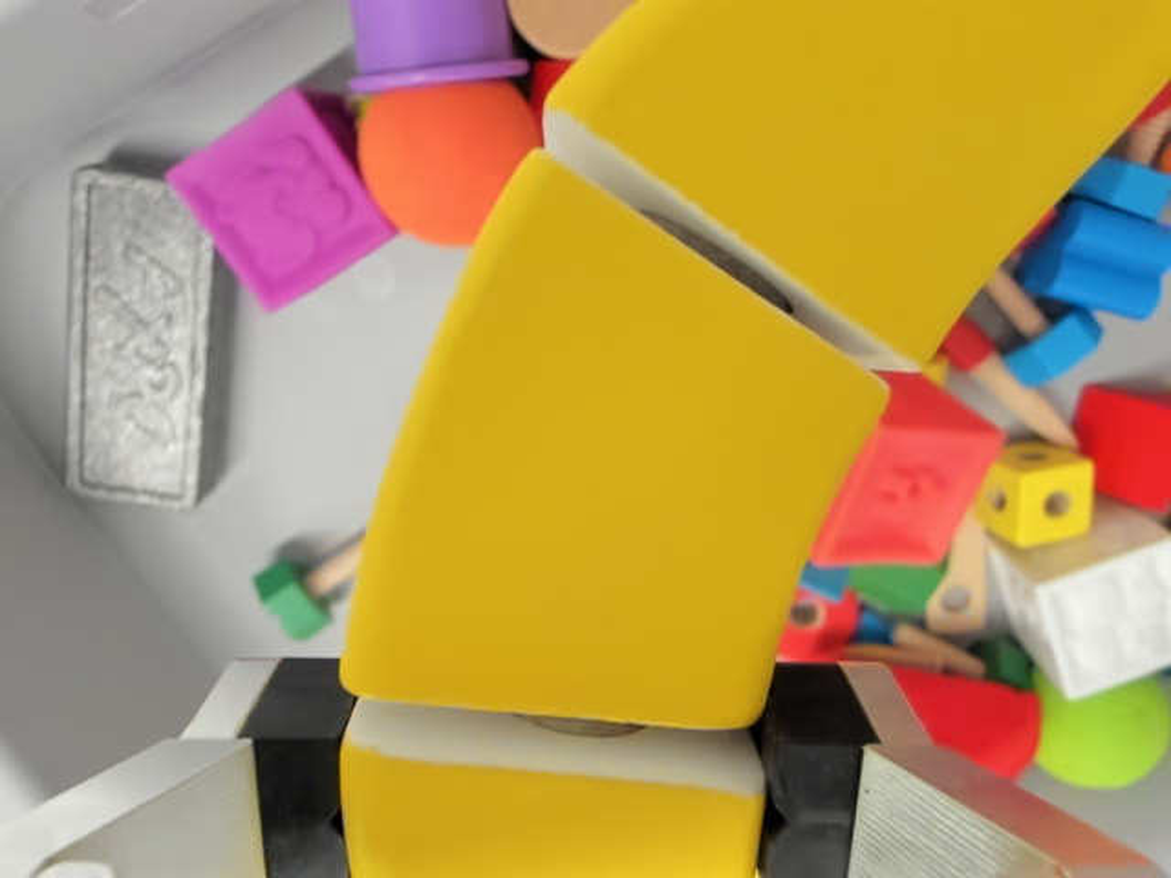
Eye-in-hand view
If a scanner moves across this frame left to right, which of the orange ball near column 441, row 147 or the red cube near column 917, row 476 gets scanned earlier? the orange ball
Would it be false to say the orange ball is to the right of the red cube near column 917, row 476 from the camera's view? yes
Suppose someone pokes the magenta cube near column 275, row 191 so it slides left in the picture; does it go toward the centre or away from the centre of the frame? away from the centre
